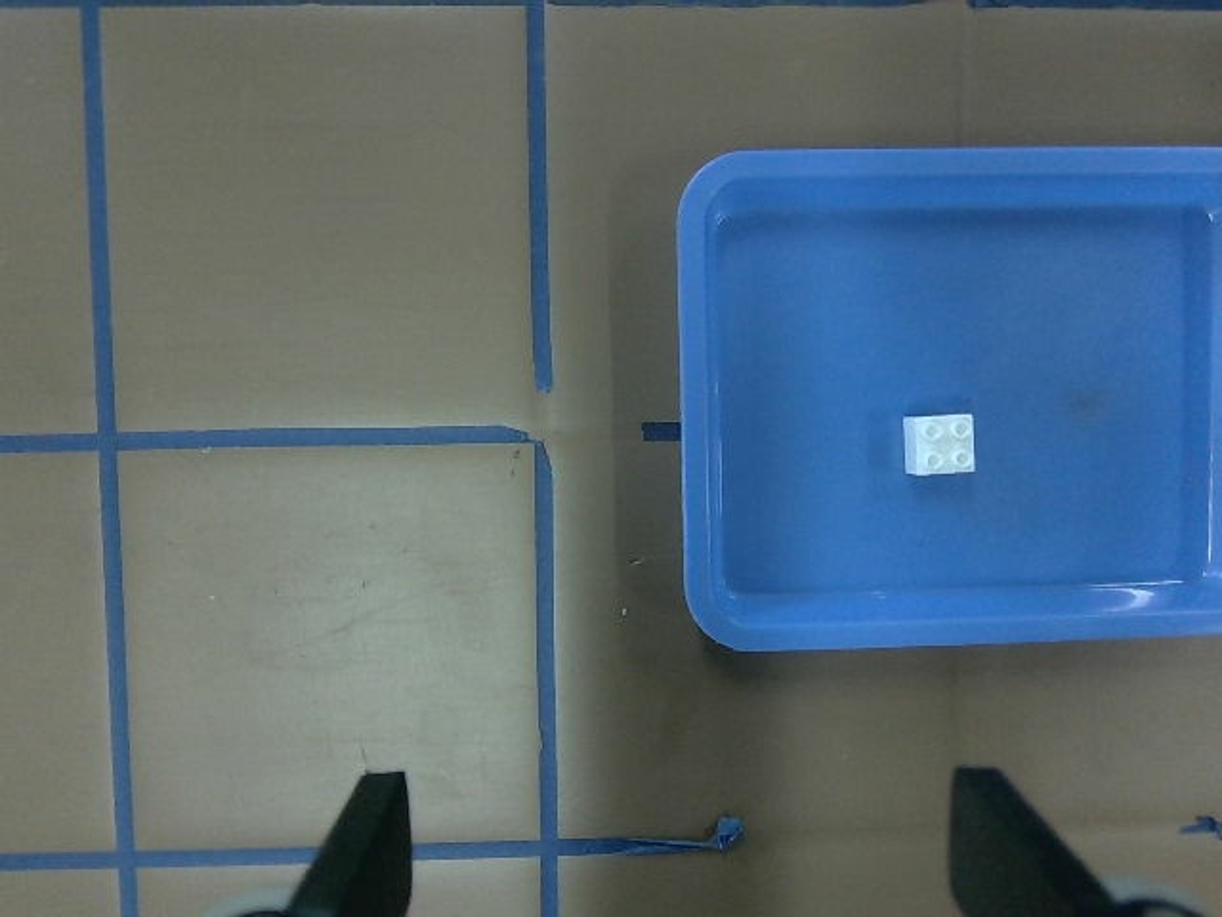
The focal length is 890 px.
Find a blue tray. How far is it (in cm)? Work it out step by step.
Location: (1028, 291)
Edge pixels: (950, 149), (950, 642)
Span in the image = 642 − 149 = 493 px
Real span ≈ 25.7 cm
Depth = focal length × real span / span in the image = 890 × 25.7 / 493 = 46.4 cm
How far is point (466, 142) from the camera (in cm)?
47.1
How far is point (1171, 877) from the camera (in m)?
0.528
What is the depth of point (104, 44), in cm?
45.7
